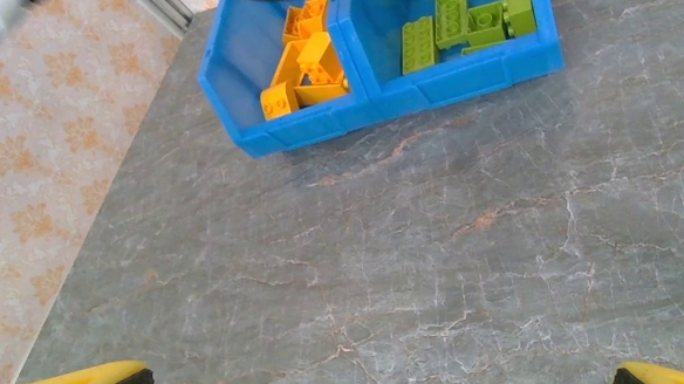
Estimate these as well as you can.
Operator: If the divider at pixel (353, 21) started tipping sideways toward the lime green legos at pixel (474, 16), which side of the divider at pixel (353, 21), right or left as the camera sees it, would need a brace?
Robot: Right.
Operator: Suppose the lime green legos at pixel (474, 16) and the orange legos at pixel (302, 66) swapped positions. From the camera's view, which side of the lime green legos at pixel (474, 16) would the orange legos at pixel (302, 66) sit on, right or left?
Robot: Right.
